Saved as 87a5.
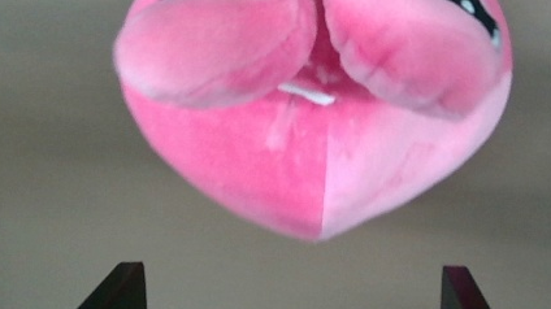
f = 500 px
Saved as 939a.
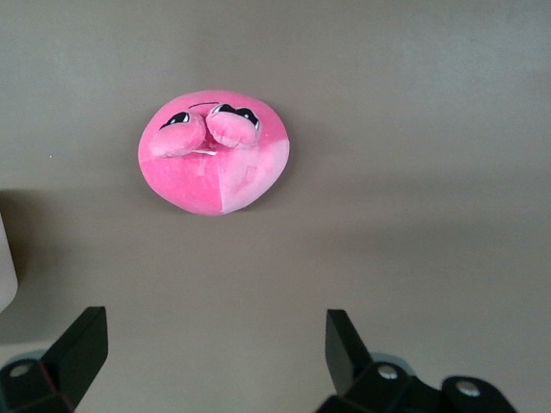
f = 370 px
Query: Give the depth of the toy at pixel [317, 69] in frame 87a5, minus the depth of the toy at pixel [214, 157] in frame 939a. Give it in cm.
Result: -23.7 cm
